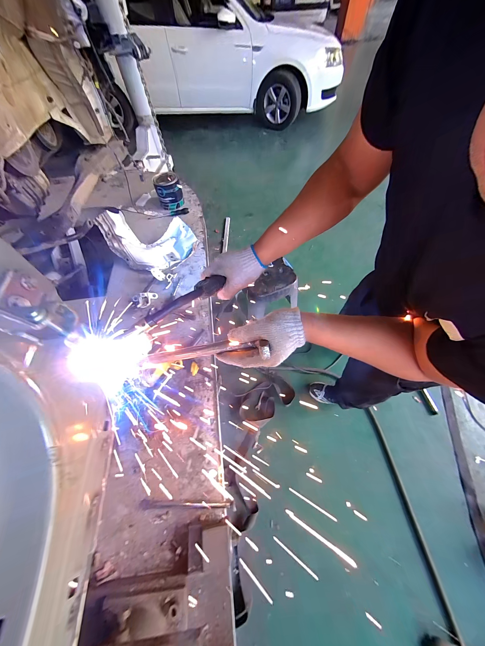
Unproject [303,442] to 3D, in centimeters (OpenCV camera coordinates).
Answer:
(33.1, 65.2, 112.8)

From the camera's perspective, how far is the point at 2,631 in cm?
20.6

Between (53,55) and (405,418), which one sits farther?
(405,418)

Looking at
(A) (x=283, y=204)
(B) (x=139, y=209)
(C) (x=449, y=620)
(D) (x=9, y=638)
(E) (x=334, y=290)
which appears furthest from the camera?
(A) (x=283, y=204)

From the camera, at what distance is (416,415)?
117.7 centimetres

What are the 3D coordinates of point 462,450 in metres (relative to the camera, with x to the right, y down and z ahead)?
(1.169, 0.674, 1.095)

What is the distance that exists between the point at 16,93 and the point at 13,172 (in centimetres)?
20.6

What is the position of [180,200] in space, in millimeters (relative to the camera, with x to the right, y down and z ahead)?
(-395, -775, 1309)

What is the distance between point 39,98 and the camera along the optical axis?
25.47 inches

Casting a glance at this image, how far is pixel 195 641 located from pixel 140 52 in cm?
254.3

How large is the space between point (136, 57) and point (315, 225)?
2056 mm

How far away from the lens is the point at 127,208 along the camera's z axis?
4.464 feet

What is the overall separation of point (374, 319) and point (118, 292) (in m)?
1.07

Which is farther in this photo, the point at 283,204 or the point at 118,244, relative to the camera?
the point at 283,204

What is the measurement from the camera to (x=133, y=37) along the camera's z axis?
50.93 inches

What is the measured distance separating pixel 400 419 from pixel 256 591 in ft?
3.46

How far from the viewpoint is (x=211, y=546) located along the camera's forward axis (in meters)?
0.50

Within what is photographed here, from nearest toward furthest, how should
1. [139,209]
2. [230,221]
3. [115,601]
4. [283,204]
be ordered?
[115,601] < [139,209] < [230,221] < [283,204]

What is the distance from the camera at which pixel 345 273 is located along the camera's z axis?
5.230ft

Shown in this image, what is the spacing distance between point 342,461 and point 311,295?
43.68 inches

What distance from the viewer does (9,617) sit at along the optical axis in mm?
211

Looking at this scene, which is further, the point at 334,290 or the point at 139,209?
the point at 334,290

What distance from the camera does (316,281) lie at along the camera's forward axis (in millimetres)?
1635
